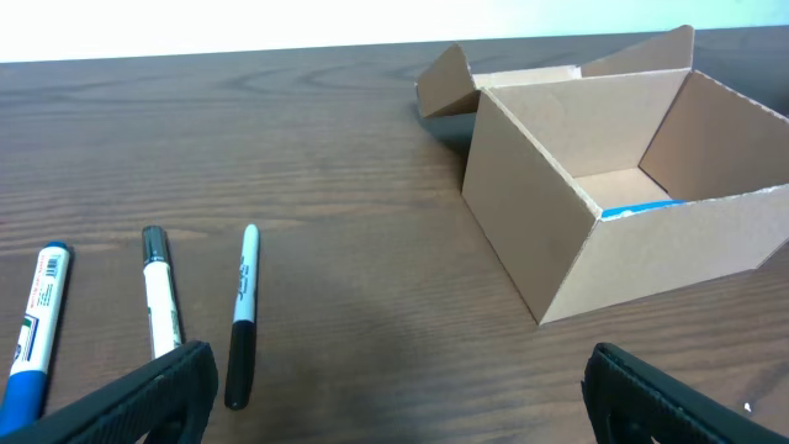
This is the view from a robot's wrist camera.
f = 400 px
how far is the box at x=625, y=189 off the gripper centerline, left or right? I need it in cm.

Right by 21.0 centimetres.

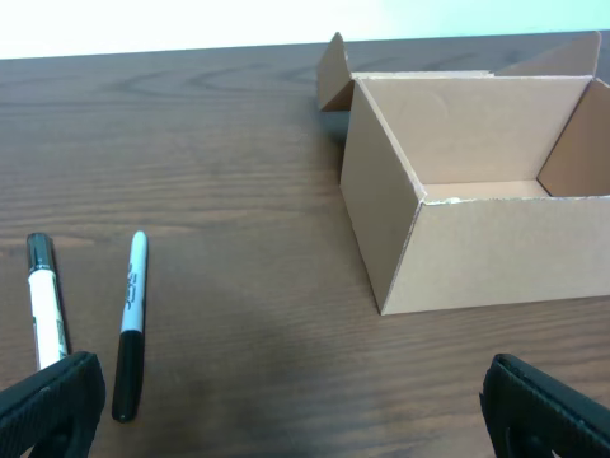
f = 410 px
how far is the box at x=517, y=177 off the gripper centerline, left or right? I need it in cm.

Right by 21.3 centimetres.

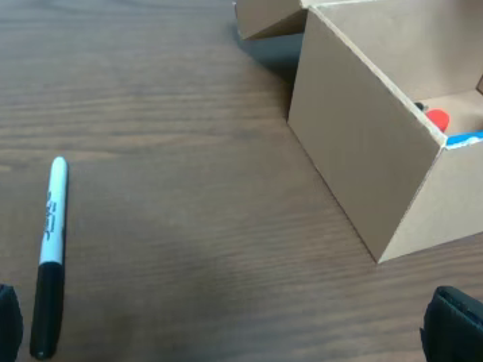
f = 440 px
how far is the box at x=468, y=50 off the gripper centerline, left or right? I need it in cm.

Right by 20.4 centimetres.

